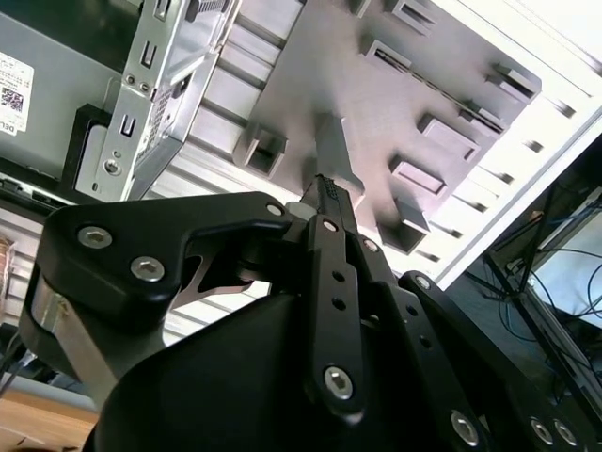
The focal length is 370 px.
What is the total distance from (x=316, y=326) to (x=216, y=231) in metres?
0.038

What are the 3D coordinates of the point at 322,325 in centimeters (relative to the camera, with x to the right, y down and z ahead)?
(0.5, 2.1, 7.8)

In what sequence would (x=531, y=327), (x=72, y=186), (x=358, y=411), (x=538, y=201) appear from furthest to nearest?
(x=538, y=201) → (x=531, y=327) → (x=72, y=186) → (x=358, y=411)

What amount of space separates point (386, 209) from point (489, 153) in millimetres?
115

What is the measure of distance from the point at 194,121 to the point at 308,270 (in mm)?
298

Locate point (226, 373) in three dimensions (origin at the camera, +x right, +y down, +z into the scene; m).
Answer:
(-0.013, 0.027, 0.066)

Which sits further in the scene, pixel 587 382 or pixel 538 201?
pixel 538 201

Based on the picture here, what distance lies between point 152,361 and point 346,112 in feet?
1.038

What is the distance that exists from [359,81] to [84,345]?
1.029ft

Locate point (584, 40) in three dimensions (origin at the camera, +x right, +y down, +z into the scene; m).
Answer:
(0.243, -0.155, 0.314)

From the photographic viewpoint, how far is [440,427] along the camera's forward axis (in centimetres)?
6.6

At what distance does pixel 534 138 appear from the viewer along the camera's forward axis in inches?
14.25

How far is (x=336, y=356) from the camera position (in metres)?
0.071

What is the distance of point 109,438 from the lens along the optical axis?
0.051 m

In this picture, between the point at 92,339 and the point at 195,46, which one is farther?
the point at 195,46

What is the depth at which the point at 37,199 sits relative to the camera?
0.213 m

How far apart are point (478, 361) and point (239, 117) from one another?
0.311 m

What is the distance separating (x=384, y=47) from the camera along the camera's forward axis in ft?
0.965

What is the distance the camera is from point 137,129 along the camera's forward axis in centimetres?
18.7

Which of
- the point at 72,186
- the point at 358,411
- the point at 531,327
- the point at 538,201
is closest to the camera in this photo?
the point at 358,411

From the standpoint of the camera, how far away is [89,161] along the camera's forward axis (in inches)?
7.79

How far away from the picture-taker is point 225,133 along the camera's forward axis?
0.363 meters
